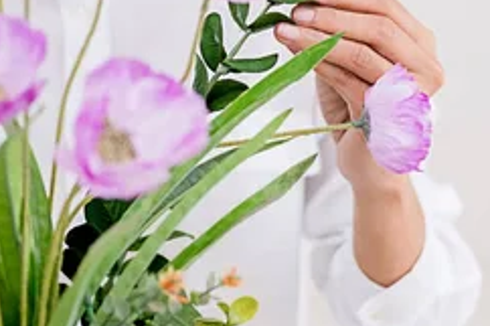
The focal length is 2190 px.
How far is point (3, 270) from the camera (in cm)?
107.9
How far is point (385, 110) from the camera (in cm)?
110.4
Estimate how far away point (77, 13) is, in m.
1.76
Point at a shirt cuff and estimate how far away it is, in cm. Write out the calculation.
Position in the image: (399, 308)
Opposite edges: (333, 306), (472, 308)
Apparent size = √((472 − 333)² + (308 − 306)²) = 139 px
Real size ≈ 11.0 cm
Depth = focal length × real size / apparent size = 2190 × 11.0 / 139 = 173.3 cm
